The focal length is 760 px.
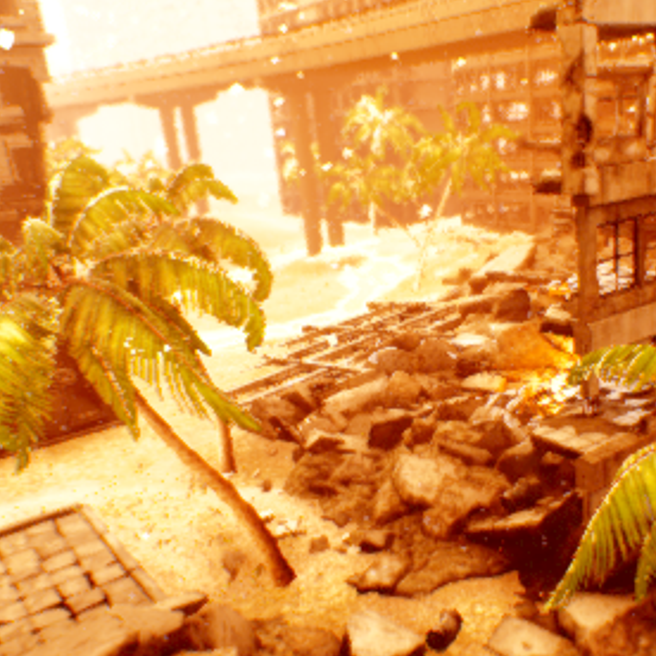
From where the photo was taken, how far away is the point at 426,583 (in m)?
18.3

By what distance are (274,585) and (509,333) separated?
55.1 feet

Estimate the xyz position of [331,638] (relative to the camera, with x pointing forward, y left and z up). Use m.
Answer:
(16.89, -0.17, -6.94)

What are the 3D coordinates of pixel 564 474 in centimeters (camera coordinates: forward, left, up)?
(2121, -692, -426)

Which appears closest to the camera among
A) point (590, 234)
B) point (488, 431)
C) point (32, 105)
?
point (590, 234)

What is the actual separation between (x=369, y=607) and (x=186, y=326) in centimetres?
825

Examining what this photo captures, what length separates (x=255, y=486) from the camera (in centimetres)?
2567

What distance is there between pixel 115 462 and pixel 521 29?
33837 millimetres

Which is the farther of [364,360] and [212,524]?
[364,360]

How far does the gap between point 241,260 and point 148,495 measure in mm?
8420

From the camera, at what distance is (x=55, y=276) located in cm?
1782

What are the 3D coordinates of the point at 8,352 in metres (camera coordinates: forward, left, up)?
(15.71, 6.10, -0.53)

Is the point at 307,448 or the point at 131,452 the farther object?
the point at 131,452

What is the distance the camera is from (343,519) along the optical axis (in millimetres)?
21739

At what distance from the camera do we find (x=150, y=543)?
22.9m

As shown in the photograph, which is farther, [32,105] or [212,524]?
[32,105]

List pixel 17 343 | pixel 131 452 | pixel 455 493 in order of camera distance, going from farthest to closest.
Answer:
pixel 131 452 → pixel 455 493 → pixel 17 343

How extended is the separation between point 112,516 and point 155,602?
5.97 m

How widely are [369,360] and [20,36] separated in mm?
17733

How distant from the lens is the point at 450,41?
50619mm

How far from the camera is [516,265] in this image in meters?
42.1

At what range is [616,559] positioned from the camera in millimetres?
16483

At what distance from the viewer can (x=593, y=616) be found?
50.1 feet
